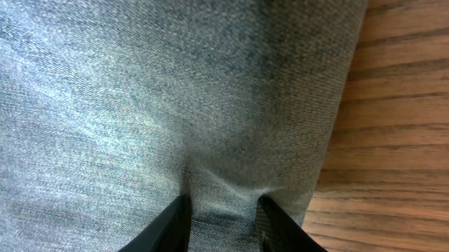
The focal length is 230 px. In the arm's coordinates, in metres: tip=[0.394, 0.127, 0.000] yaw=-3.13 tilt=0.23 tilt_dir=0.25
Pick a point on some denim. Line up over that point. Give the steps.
Denim: pixel (163, 89)
Where the gripper would land: (223, 204)
Error right in the image ≈ -0.022 m
Error up in the image ≈ 0.049 m
Image right, in the arm's axes = (cos(yaw), sin(yaw)) = (cos(-3.13), sin(-3.13)) = (-1.000, -0.012)
Image up, in the arm's axes = (-sin(yaw), cos(yaw)) = (0.012, -1.000)
Move = error right × image right + error up × image up = -0.022 × (-1.000, -0.012) + 0.049 × (0.012, -1.000) = (0.023, -0.049) m
New position = tip + move = (0.394, 0.127) + (0.023, -0.049) = (0.417, 0.078) m
Length of the move = √(0.023² + (-0.049)²) = 0.054 m
Lined up already (within 0.02 m)? 0.054 ≥ 0.02, so no
